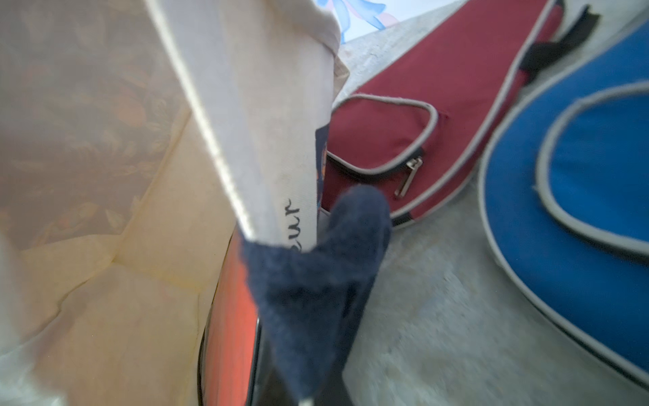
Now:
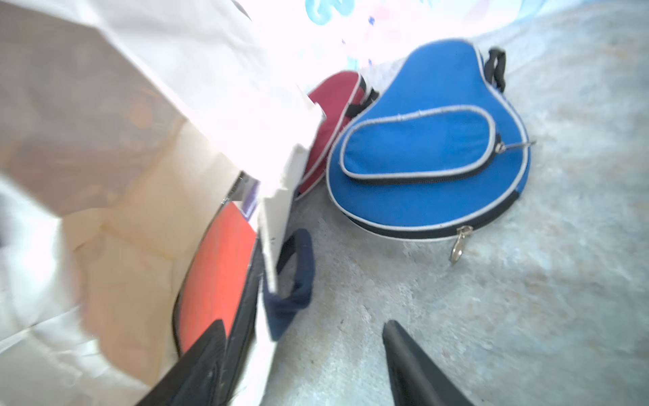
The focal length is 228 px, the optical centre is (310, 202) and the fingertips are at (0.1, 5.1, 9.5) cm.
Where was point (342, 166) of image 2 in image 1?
[548, 198]
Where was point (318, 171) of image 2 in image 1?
[458, 183]
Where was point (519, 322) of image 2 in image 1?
out of view
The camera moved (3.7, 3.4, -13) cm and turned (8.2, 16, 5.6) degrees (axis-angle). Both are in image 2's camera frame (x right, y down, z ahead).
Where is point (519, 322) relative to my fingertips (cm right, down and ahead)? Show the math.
Match in image 1: out of view, so can't triangulate
Depth by eye ~ 16.4 cm
Right of the camera ~ 15.1 cm
Down from the camera ~ 8.0 cm
Offset = (right, down, depth) - fingertips = (15.1, 8.0, 16.4) - (0.1, 5.1, 9.5) = (15.0, 2.9, 6.9) cm
Between the fingers? no
